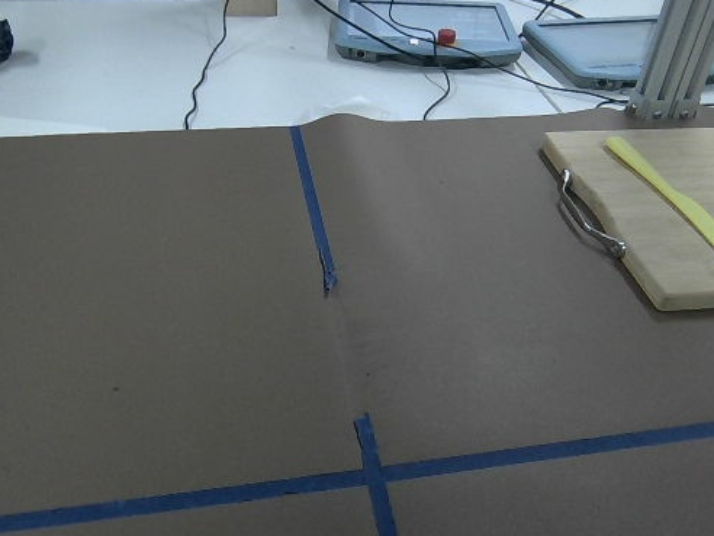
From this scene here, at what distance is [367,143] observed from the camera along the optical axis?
0.65 metres

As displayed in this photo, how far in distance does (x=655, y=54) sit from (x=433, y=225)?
0.32m

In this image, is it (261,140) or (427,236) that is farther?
(261,140)

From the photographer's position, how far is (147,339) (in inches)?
17.53

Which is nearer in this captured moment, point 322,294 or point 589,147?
point 322,294

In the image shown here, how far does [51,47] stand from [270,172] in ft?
2.11

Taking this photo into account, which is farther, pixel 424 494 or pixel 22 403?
pixel 22 403

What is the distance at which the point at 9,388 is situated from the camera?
40.8 centimetres

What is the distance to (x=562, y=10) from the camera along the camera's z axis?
1.25 m

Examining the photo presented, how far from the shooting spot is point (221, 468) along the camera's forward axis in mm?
374

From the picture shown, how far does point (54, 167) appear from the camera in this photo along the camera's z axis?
596 mm

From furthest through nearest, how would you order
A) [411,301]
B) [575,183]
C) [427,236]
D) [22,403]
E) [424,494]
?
[575,183], [427,236], [411,301], [22,403], [424,494]

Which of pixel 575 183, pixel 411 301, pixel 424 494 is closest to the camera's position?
pixel 424 494

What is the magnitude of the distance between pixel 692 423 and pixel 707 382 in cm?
4.0

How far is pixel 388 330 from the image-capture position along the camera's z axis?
46.3 centimetres

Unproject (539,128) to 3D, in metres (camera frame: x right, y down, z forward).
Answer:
(0.188, -0.144, 0.692)

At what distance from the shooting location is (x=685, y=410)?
422 mm

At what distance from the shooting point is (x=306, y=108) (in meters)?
0.93

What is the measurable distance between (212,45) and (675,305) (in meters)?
0.85

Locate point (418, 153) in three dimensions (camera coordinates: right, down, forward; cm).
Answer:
(5.9, -11.0, 64.5)

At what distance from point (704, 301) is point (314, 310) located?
0.28m

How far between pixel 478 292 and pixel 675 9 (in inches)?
14.66

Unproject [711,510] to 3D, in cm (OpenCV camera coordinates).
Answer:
(19.3, 13.2, 36.9)
